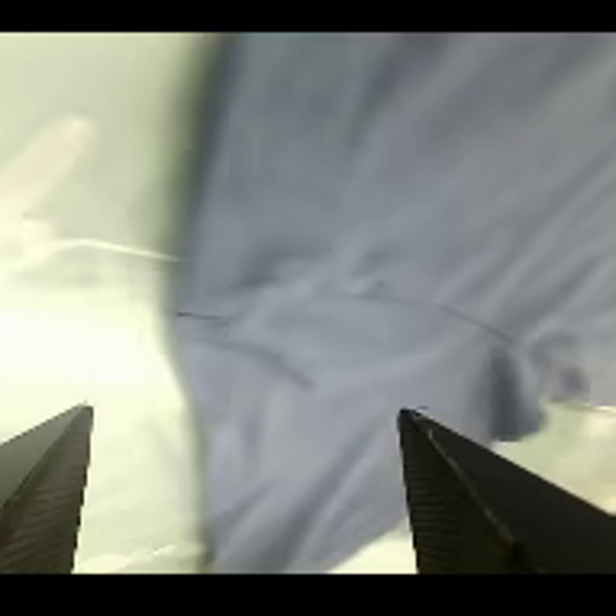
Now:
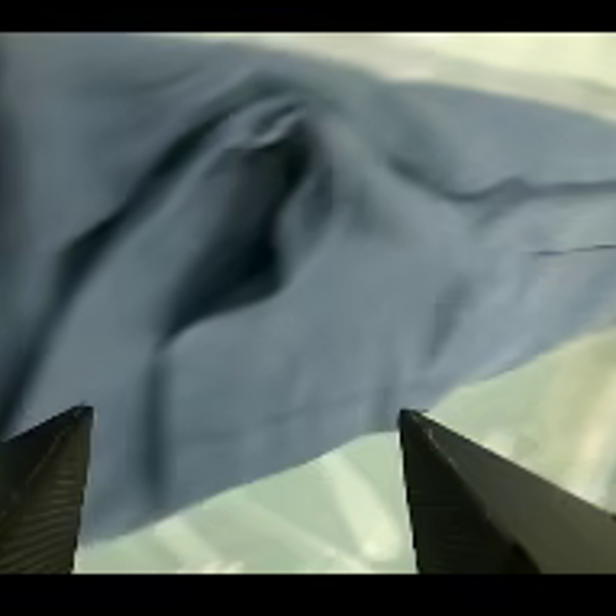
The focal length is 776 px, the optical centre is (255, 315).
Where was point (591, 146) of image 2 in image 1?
out of view
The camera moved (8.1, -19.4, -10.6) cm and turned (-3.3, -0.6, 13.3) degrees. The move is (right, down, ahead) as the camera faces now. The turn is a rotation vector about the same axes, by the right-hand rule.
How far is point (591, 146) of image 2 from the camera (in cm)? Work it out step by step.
Match in image 1: out of view, so can't triangulate
Estimated depth ≈ 43.9 cm
